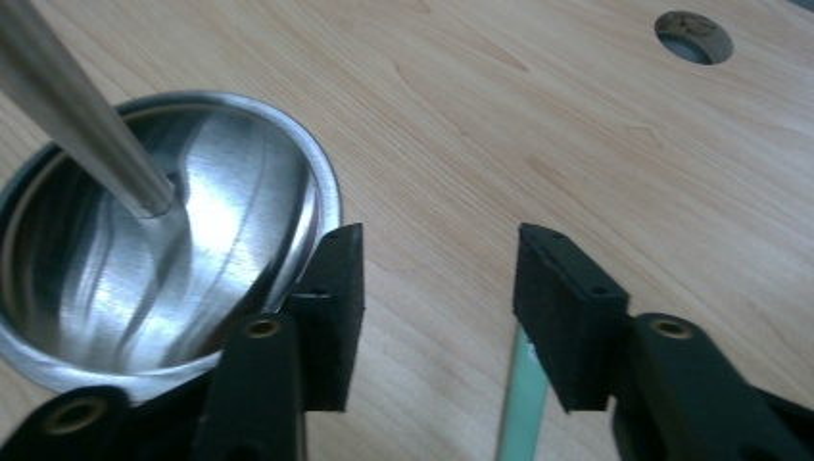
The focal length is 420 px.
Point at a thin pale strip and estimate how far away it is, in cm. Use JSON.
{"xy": [519, 398], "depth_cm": 16.1}
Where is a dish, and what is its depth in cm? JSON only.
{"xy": [219, 239], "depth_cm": 17.9}
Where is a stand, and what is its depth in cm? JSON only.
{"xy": [70, 97], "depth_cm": 11.2}
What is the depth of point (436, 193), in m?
0.200
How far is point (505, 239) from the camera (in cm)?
19.1
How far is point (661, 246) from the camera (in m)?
0.196
